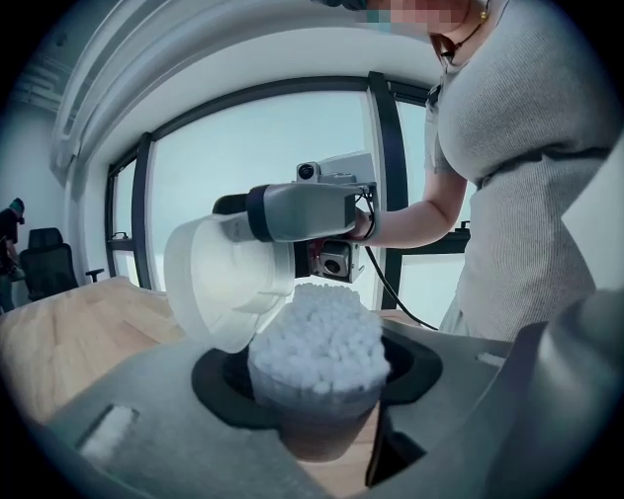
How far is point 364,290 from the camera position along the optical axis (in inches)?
28.74

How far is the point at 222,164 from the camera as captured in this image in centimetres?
69.3

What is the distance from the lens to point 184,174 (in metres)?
0.72

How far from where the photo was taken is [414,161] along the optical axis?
1.967 feet

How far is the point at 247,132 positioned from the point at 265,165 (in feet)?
0.81

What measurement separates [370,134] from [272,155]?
508mm

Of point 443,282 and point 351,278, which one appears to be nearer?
point 351,278

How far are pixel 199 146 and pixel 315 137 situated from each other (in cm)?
73.1

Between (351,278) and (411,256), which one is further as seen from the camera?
(411,256)

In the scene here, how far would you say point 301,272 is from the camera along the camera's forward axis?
0.17 metres

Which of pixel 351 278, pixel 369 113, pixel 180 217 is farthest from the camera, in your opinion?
pixel 180 217

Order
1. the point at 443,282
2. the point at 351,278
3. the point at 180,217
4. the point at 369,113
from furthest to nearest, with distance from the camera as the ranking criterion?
the point at 180,217, the point at 443,282, the point at 369,113, the point at 351,278

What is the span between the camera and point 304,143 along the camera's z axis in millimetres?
645

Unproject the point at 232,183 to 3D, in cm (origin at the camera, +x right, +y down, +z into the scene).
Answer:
(-42.3, -35.2, 70.3)

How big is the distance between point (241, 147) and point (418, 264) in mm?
1129

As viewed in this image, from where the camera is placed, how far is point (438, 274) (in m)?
0.67

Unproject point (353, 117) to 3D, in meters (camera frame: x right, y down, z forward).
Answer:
(0.212, -0.689, 0.600)

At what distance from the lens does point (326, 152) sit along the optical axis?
642 mm

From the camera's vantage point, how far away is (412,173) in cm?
60.8

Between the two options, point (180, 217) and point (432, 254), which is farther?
point (180, 217)

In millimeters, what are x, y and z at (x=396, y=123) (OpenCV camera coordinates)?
(377, -572, 490)

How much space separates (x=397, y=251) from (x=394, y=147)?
0.45 meters

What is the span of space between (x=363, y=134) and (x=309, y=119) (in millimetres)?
293
